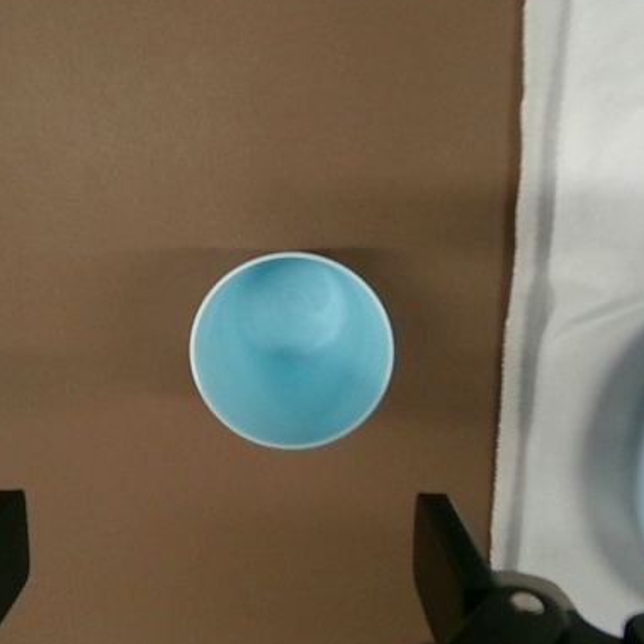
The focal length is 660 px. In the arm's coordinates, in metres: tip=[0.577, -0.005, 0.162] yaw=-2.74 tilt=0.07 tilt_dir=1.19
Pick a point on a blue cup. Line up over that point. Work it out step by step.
Blue cup: pixel (293, 333)
Spot straight below the gripper: (253, 380)
Offset right in the picture: about 0.018 m
Offset up in the picture: about 0.013 m
Picture right, in the arm's axes = (cos(yaw), sin(yaw)) = (cos(-2.74), sin(-2.74)) = (-0.920, -0.391)
Picture up, in the arm's axes = (-sin(yaw), cos(yaw)) = (0.391, -0.920)
Move = offset right * picture right + offset up * picture up = 0.018 * (-0.920, -0.391) + 0.013 * (0.391, -0.920) = (-0.011, -0.019) m
Goal = tip + move = (0.577, -0.005) + (-0.011, -0.019) = (0.566, -0.024) m
Length of the move = sqrt((-0.011)^2 + (-0.019)^2) = 0.022 m
Lined up before the move (within 0.02 m)? 0.022 >= 0.02, so no
